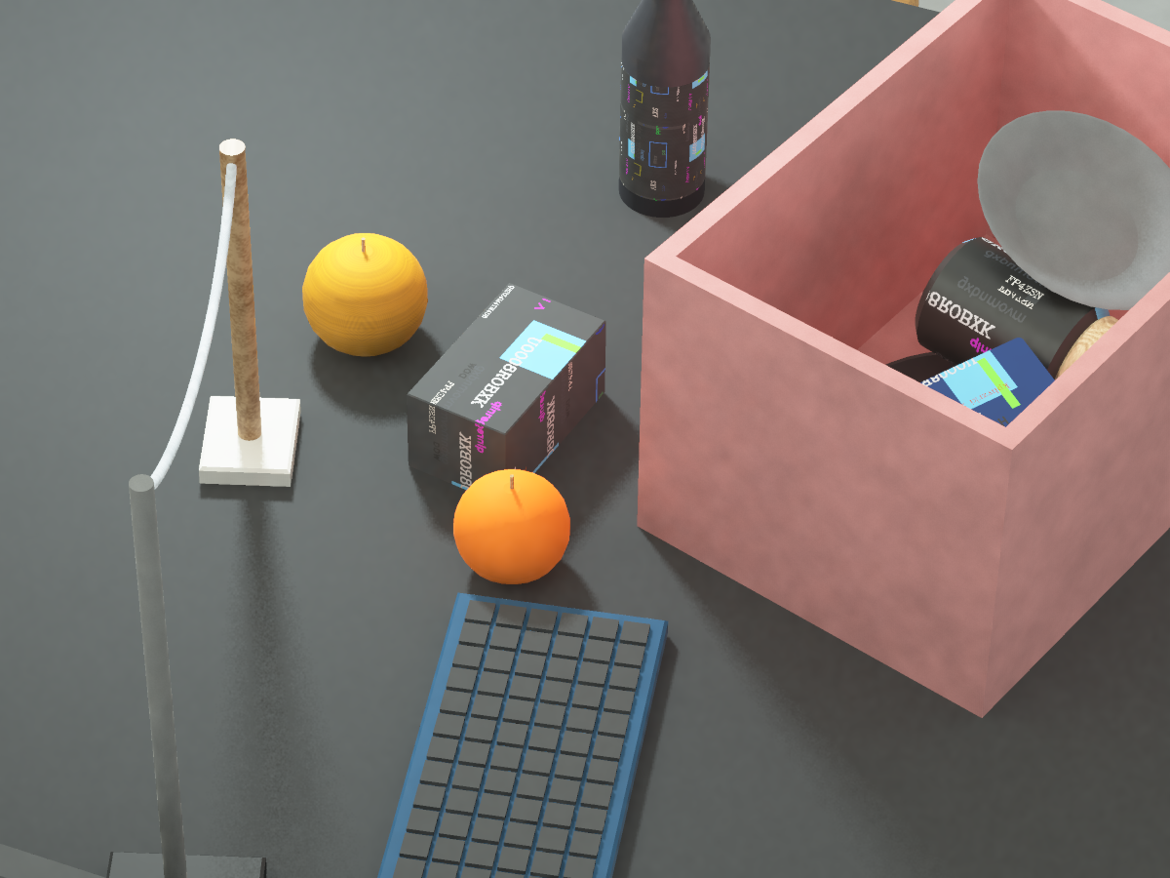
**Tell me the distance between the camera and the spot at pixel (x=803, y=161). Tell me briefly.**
Estimated at 2.49 metres.

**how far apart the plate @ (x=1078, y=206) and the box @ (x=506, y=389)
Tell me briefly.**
Straight line: 0.37 metres.

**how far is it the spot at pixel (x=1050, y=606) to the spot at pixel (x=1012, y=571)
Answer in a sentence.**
I get 0.09 metres.

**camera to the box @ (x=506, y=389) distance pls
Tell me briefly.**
Maybe 2.56 metres.

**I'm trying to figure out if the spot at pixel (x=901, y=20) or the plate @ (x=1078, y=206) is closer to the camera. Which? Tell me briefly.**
The plate @ (x=1078, y=206), it seems.

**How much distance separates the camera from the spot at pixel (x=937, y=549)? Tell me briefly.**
Maybe 2.39 metres.

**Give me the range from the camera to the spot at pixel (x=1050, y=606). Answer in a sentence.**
The depth is 2.46 metres.

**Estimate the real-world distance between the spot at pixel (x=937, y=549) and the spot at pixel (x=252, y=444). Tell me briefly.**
Around 0.47 metres, point to point.

